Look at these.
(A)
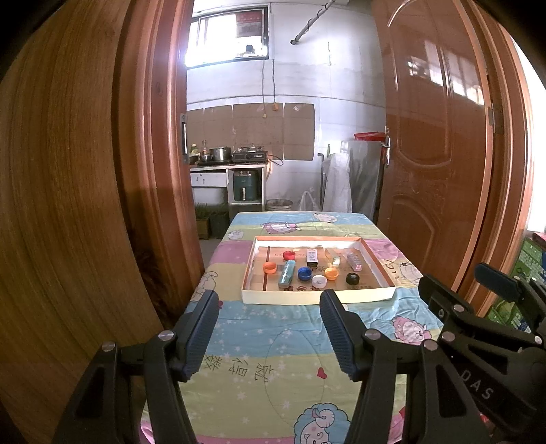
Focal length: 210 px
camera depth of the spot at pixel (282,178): 7 feet
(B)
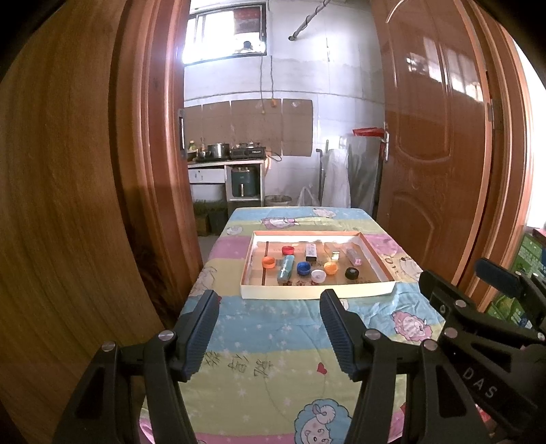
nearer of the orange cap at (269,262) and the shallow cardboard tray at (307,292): The shallow cardboard tray
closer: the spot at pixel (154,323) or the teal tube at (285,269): The spot at pixel (154,323)
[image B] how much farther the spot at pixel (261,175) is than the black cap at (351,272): 5 feet
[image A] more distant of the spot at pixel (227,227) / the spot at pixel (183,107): The spot at pixel (227,227)
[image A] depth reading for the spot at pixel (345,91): 6 feet
